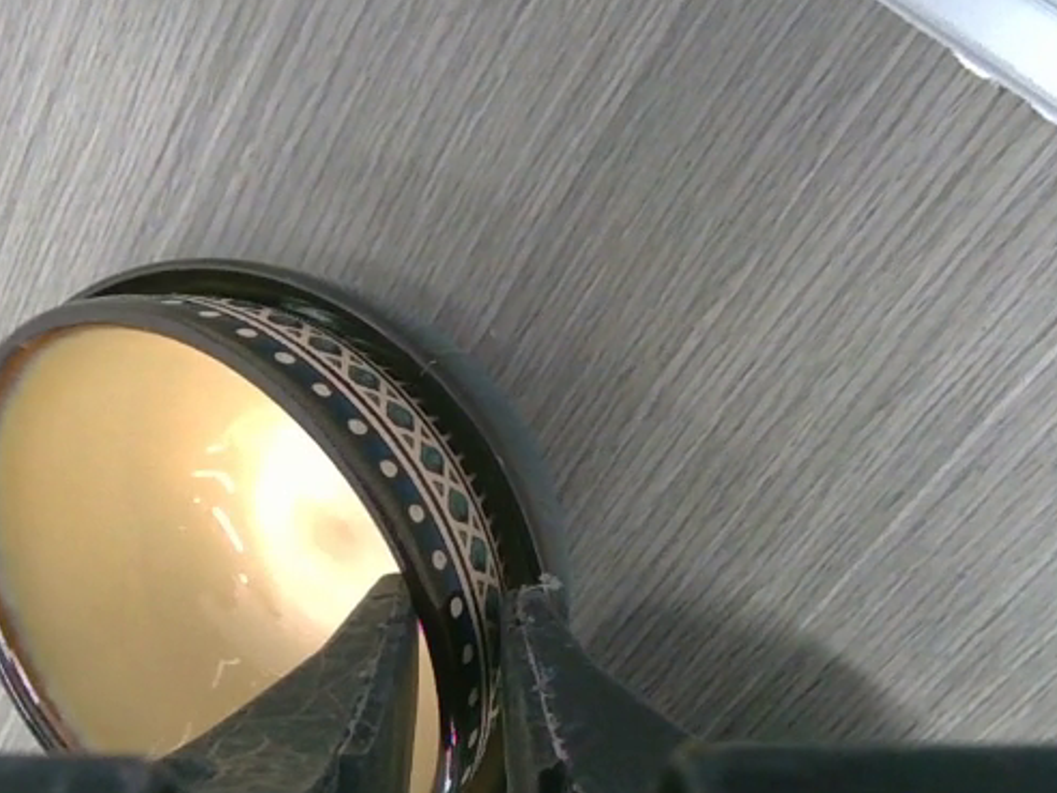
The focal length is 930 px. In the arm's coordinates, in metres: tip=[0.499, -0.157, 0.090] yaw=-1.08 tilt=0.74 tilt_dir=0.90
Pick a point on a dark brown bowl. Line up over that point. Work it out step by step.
Dark brown bowl: at (200, 525)
Spot straight below the gripper: (457, 605)
Error right in the image ≈ -0.064 m
Error up in the image ≈ 0.003 m
Image right, in the arm's axes = (cos(yaw), sin(yaw)) = (cos(-1.08), sin(-1.08)) = (0.471, -0.882)
Image up, in the arm's axes = (-sin(yaw), cos(yaw)) = (0.882, 0.471)
Move = error right × image right + error up × image up = -0.064 × (0.471, -0.882) + 0.003 × (0.882, 0.471) = (-0.027, 0.058) m
Goal = tip + move = (0.499, -0.157) + (-0.027, 0.058) = (0.472, -0.099) m
Distance to move = √((-0.027)² + 0.058²) = 0.064 m
Lined up before moving (within 0.02 m)? 0.064 ≥ 0.02, so no
